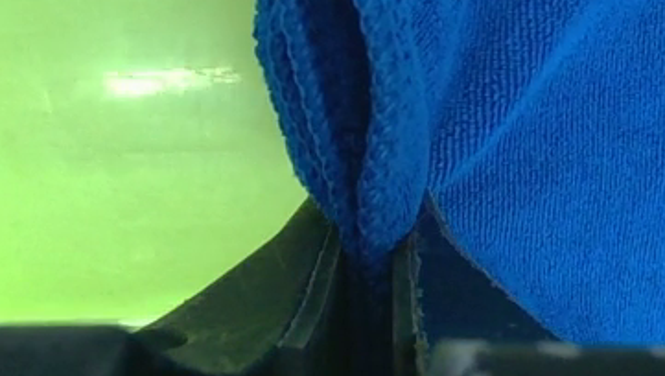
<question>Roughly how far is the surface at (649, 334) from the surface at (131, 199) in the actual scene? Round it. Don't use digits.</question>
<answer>Seventeen centimetres.</answer>
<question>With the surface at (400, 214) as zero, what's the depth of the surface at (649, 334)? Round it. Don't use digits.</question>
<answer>Nine centimetres.</answer>
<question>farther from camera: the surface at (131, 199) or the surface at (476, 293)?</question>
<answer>The surface at (131, 199).</answer>
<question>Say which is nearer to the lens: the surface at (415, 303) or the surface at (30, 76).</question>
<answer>The surface at (415, 303).</answer>
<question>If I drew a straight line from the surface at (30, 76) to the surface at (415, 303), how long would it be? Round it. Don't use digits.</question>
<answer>Twenty centimetres.</answer>
